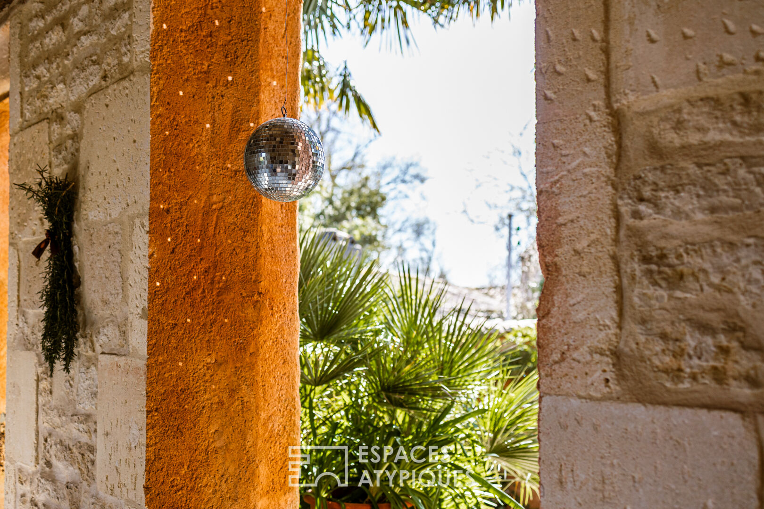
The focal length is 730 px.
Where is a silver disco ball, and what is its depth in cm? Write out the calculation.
Pixel: (284, 160)
Edge pixels: (279, 118), (289, 201)
Apparent span = sqrt((289 - 279)^2 + (201 - 118)^2) = 84 px
True span ≈ 20.6 cm
Depth = focal length * true span / apparent span = 730 * 20.6 / 84 = 179.0 cm
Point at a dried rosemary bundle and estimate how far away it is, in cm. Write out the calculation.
Pixel: (56, 266)
Edge pixels: (46, 167), (64, 370)
Apparent span = sqrt((64 - 46)^2 + (370 - 167)^2) = 204 px
True span ≈ 57.1 cm
Depth = focal length * true span / apparent span = 730 * 57.1 / 204 = 204.3 cm
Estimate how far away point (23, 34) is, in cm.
229.5
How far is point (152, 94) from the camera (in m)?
1.852
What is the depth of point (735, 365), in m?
1.091
